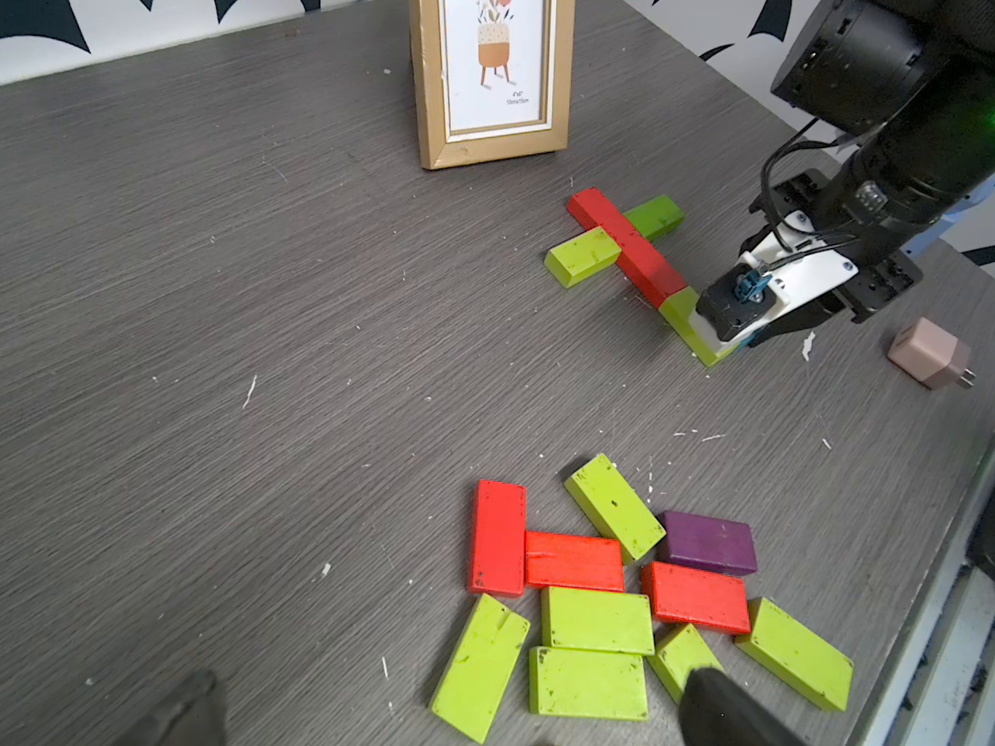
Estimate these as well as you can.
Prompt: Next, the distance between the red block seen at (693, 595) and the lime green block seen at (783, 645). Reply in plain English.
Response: approx 56 mm

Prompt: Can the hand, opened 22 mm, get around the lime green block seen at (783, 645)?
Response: no

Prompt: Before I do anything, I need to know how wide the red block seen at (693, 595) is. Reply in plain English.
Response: I'd estimate 30 mm.

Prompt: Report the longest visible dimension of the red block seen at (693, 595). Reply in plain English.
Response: About 62 mm, I think.

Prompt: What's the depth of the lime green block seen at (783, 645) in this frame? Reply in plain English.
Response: I'd say 284 mm.

